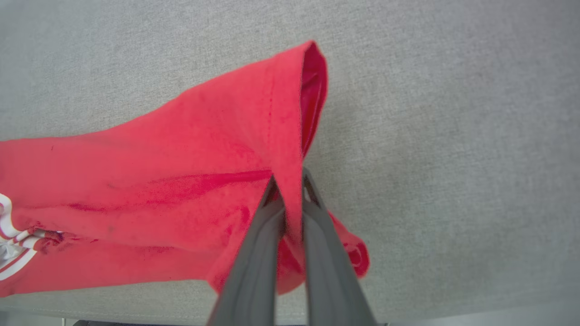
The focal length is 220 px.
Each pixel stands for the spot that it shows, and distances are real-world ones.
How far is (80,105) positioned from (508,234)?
37.6cm

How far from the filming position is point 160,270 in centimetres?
18.1

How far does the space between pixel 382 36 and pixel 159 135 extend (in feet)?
0.619

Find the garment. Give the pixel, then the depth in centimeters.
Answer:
(172,181), 16.6 centimeters

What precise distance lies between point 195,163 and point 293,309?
5.05 inches

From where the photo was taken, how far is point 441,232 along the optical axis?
5.59 inches

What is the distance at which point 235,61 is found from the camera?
18.7 cm

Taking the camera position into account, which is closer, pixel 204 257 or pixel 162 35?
pixel 204 257

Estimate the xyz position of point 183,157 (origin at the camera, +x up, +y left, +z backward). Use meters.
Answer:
(0.002, 0.077, -0.160)

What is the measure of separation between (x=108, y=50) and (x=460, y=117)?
1.076 feet

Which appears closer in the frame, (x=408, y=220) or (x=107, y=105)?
(x=408, y=220)

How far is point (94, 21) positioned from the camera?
0.793 feet

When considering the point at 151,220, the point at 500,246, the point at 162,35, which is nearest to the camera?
the point at 500,246

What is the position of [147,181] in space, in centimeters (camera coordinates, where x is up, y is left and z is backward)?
(-1.7, 11.0, -17.1)

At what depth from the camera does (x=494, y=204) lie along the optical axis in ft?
0.447

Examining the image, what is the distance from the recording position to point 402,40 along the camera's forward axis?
0.163 meters

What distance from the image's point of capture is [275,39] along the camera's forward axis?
183 mm

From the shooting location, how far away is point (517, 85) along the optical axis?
0.143 metres
